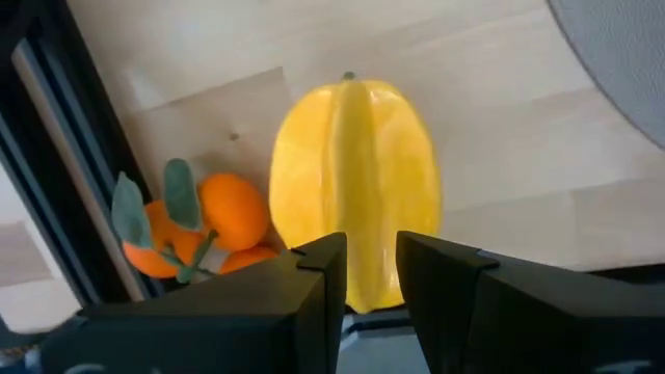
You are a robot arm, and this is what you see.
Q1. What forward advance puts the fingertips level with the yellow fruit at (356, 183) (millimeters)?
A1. 20 mm

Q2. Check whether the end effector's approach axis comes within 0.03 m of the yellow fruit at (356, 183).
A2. Yes

